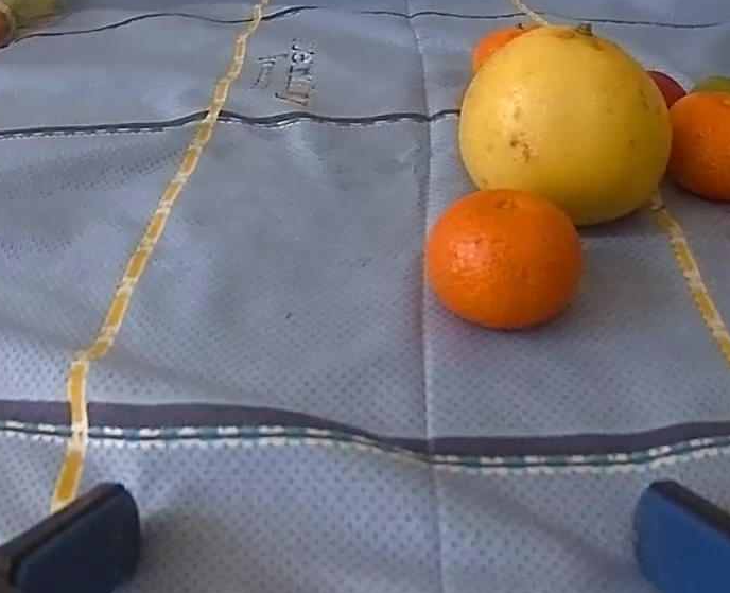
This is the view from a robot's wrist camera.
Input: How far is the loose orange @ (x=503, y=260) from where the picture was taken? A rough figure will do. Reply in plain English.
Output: That's 182 mm.
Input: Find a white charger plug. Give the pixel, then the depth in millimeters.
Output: I can't find the white charger plug in this picture.
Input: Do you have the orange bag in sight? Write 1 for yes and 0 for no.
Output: 0
